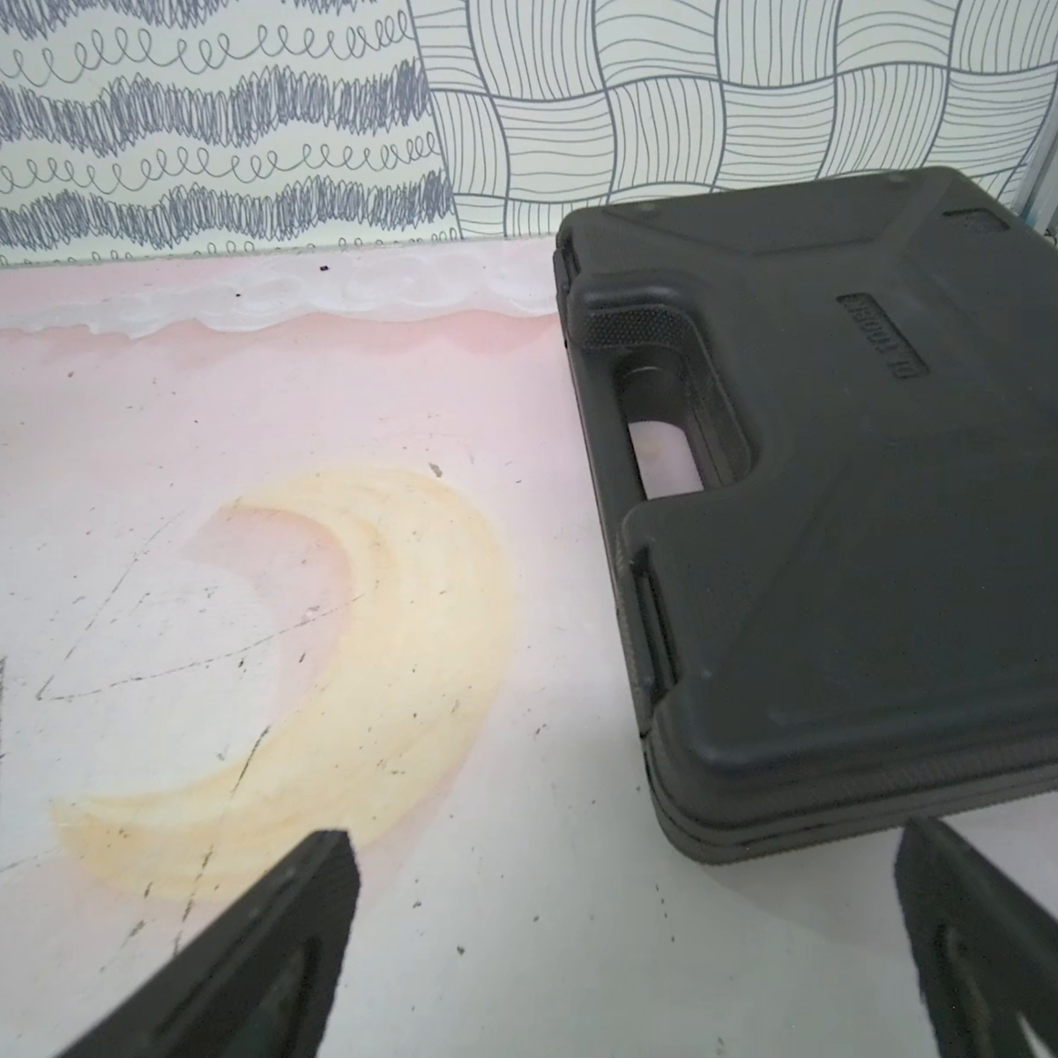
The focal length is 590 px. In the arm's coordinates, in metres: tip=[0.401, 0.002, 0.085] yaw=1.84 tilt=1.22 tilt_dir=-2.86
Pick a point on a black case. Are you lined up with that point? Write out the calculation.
Black case: at (1011, 570)
Where the gripper would land if lowered straight down: (628, 946)
Error right in the image ≈ 0.087 m
Error up in the image ≈ 0.055 m
Image right, in the arm's axes = (cos(yaw), sin(yaw)) = (cos(1.84), sin(1.84)) = (-0.266, 0.964)
Image up, in the arm's axes = (-sin(yaw), cos(yaw)) = (-0.964, -0.266)
Move = error right · image right + error up · image up = 0.087 · (-0.266, 0.964) + 0.055 · (-0.964, -0.266) = (-0.076, 0.069) m
Goal = tip + move = (0.401, 0.002) + (-0.076, 0.069) = (0.325, 0.071) m
Distance to move = √((-0.076)² + 0.069²) = 0.103 m
Lined up (within 0.02 m)? 0.103 ≥ 0.02, so no
